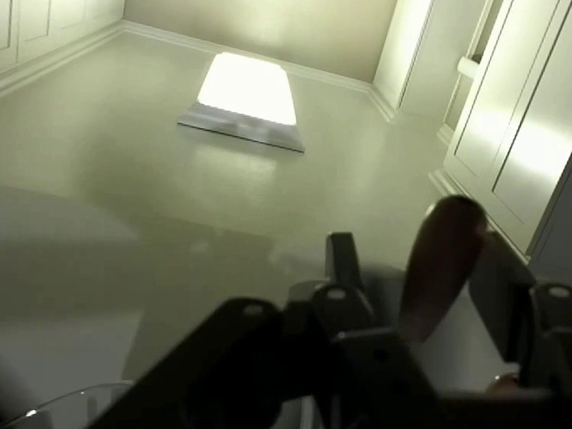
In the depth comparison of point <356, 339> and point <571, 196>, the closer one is point <356, 339>.
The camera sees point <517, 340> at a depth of 13.5 cm.
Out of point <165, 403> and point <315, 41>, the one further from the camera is point <315, 41>.
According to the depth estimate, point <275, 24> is 403.8 cm from the camera.
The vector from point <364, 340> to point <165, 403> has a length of 3.6 cm.
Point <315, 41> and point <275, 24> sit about 31.3 cm from each other.
